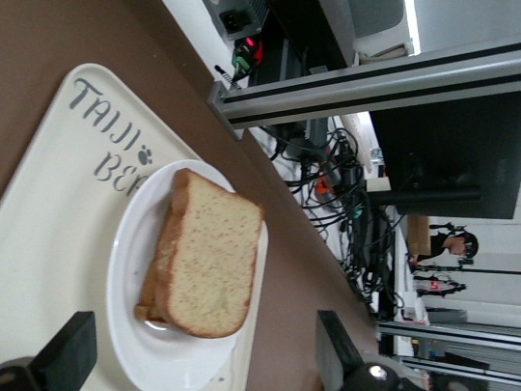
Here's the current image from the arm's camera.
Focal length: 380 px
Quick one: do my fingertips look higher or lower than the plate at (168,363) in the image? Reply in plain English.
The fingertips are higher in the image.

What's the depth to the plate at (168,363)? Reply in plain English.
Around 34.8 centimeters.

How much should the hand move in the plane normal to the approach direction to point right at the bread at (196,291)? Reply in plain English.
To line the gripper up with the bread at (196,291) in its own frame, it should move 2.1 centimeters to the left and 5.4 centimeters down.

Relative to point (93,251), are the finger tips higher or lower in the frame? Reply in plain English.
In the frame, the finger tips appear lower than point (93,251).

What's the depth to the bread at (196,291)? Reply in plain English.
Around 33.4 centimeters.

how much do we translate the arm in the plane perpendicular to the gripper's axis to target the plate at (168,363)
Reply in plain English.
4.9 centimeters to the left and 12.8 centimeters down, then it's aligned.

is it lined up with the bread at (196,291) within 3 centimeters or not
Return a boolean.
False

